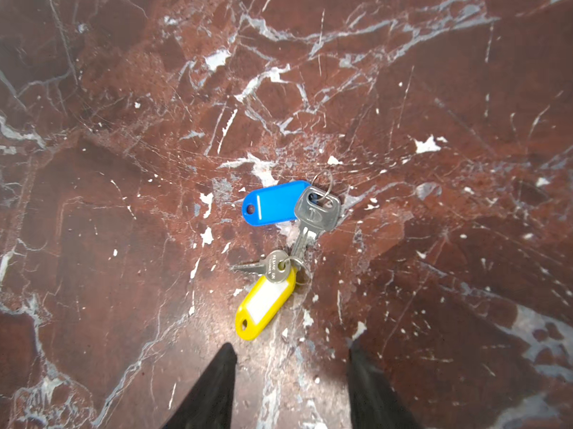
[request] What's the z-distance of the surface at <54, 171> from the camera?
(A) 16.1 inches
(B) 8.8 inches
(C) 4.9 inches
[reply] B
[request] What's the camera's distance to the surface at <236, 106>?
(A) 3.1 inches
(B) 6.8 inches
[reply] B
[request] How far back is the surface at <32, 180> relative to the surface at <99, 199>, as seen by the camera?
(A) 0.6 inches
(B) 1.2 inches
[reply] B
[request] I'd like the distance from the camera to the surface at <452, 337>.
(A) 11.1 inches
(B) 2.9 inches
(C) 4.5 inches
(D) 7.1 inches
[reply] C
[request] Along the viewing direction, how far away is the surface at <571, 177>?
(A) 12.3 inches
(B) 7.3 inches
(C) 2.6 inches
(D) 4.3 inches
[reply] D
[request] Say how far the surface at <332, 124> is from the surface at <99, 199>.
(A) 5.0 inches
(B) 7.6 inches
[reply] B
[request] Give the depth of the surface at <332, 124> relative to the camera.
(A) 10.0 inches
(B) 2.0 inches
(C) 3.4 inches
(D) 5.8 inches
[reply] D
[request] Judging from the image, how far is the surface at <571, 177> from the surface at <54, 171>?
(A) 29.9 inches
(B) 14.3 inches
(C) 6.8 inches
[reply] B
